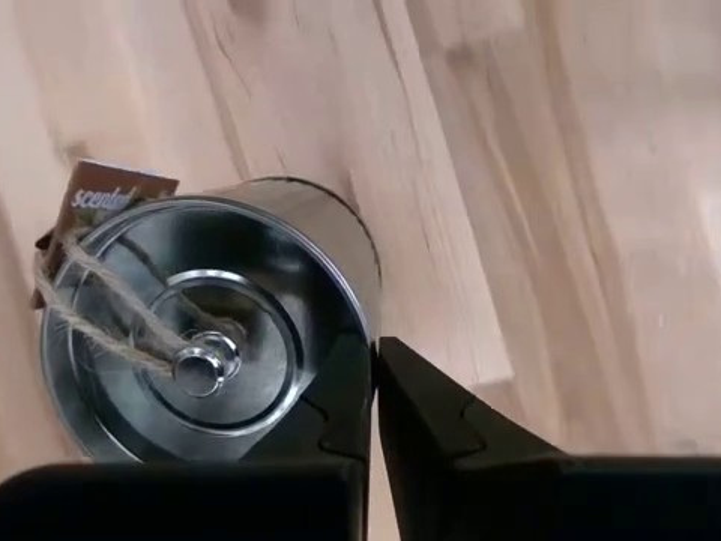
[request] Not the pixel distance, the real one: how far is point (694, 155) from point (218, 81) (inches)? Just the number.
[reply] 8.1
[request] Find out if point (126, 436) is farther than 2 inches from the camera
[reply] Yes.
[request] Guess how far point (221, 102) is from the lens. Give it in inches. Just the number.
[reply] 8.8
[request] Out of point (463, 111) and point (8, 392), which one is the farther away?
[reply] point (8, 392)
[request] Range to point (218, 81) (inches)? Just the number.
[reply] 8.8
